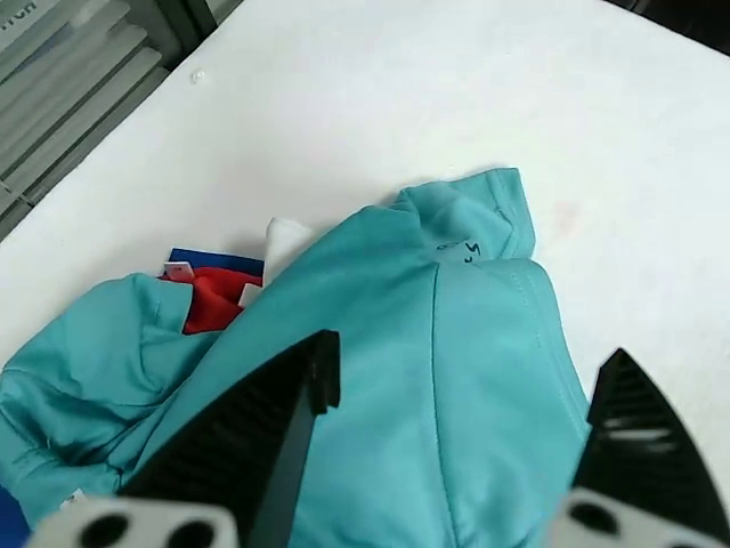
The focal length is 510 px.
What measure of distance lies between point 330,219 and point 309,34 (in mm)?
151

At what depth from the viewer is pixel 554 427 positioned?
0.217m

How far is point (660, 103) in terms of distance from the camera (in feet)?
1.107

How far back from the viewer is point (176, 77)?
1.245 ft

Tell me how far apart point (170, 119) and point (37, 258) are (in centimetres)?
12.9

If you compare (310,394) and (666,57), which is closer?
(310,394)

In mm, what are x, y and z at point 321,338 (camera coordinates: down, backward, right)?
(16, -129, -11)

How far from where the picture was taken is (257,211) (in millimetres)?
337

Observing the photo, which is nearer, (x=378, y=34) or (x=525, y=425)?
(x=525, y=425)

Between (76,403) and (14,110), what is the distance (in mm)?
224

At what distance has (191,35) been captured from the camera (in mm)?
378

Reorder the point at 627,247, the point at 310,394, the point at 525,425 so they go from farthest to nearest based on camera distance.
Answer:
the point at 627,247
the point at 525,425
the point at 310,394

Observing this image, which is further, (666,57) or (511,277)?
(666,57)

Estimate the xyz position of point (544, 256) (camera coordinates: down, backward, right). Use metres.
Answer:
(-0.010, -0.309, 0.108)

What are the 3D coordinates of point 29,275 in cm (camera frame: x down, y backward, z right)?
(0.2, -33.8, -21.9)

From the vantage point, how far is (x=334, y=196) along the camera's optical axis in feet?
1.100

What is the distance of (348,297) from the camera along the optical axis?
0.730 feet

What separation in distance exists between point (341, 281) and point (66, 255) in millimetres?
217

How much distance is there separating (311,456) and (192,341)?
81 mm

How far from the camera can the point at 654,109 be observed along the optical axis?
33.7cm

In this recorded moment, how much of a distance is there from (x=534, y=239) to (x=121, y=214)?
26.7 centimetres

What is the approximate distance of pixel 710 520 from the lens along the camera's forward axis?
74 mm

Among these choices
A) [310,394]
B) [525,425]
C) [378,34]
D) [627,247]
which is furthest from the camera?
[378,34]
